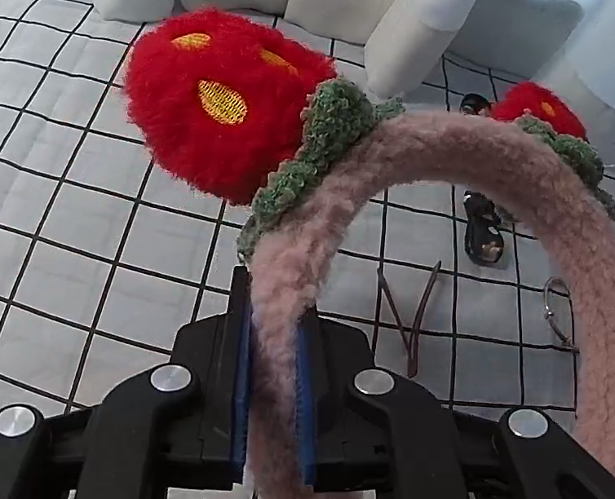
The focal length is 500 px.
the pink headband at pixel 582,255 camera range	160 millimeters
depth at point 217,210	273 millimeters
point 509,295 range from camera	293 millimeters
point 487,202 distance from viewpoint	305 millimeters
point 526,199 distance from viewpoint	159 millimeters
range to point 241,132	110 millimeters
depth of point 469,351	271 millimeters
